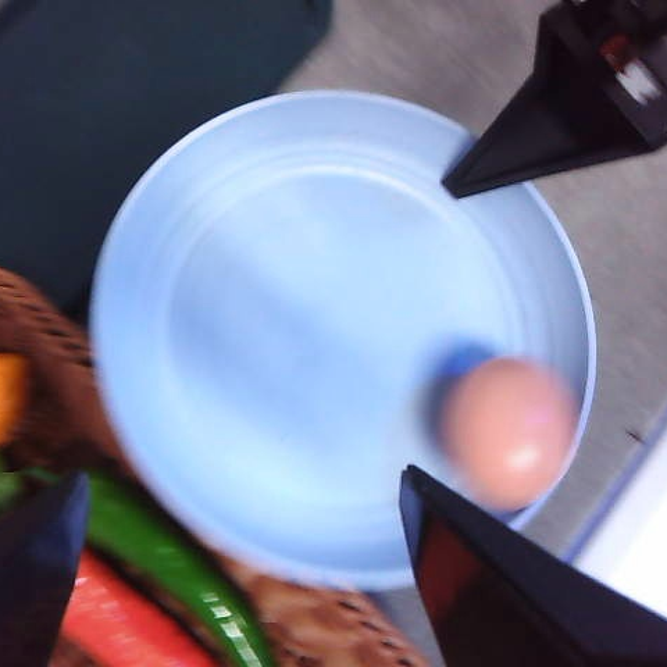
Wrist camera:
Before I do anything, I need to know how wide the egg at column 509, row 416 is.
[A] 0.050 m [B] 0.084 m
A
